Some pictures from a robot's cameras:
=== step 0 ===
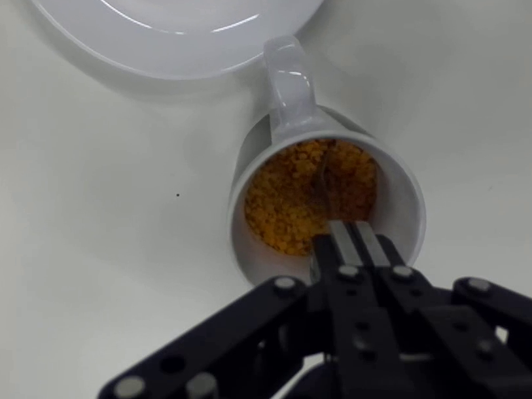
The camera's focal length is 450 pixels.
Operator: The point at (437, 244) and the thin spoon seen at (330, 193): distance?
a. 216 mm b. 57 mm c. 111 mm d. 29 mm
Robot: c. 111 mm
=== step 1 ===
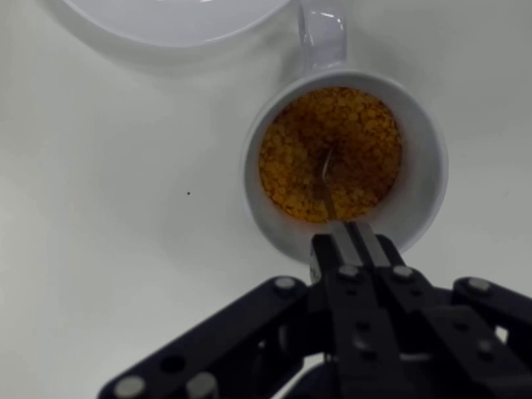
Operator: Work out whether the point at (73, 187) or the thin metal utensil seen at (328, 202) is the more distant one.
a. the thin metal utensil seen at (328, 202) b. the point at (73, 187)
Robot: b. the point at (73, 187)
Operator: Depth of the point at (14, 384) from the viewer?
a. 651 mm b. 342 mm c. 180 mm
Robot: b. 342 mm
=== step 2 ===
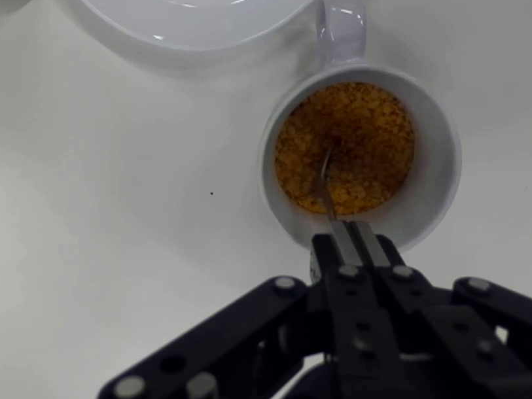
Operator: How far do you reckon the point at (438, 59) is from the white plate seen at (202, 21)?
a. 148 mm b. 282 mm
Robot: a. 148 mm
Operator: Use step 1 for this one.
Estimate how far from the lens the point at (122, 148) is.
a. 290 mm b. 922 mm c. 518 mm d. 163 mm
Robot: a. 290 mm
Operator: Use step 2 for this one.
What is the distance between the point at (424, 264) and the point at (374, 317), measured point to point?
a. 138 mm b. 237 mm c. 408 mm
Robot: b. 237 mm
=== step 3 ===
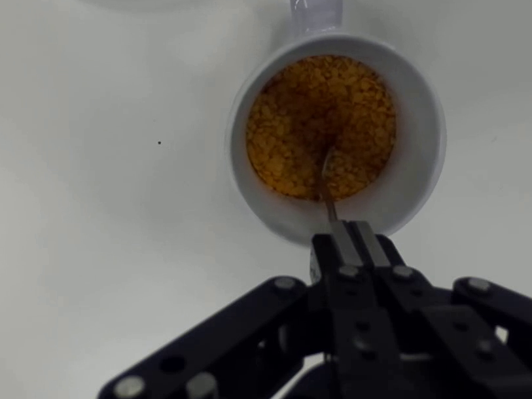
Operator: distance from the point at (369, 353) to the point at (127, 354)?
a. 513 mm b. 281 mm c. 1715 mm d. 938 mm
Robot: b. 281 mm
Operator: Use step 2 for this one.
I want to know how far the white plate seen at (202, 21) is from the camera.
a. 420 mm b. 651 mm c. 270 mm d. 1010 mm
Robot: c. 270 mm
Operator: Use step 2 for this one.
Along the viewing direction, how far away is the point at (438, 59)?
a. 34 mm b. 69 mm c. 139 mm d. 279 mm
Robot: d. 279 mm
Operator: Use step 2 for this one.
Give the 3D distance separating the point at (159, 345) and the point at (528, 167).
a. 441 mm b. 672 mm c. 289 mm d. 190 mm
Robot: c. 289 mm
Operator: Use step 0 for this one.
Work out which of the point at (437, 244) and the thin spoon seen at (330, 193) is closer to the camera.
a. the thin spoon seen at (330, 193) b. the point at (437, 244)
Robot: a. the thin spoon seen at (330, 193)
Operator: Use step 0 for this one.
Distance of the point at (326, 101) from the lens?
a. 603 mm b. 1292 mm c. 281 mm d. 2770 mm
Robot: c. 281 mm
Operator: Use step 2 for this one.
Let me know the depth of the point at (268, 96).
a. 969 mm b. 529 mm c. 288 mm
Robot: c. 288 mm
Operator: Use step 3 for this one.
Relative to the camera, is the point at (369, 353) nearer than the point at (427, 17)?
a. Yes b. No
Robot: a. Yes
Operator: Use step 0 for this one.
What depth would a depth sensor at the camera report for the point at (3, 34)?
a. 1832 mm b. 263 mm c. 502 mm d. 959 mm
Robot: b. 263 mm
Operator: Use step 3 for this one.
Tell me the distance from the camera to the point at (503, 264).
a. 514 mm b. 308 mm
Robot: b. 308 mm
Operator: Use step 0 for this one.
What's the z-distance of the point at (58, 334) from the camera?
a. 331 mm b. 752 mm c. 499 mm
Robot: a. 331 mm
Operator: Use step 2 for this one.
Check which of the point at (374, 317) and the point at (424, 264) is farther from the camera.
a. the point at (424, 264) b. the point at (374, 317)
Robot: a. the point at (424, 264)
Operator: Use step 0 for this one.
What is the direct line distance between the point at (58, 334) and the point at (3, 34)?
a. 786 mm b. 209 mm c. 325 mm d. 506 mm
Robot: b. 209 mm
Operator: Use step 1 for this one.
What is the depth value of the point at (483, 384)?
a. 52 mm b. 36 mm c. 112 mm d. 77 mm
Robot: d. 77 mm
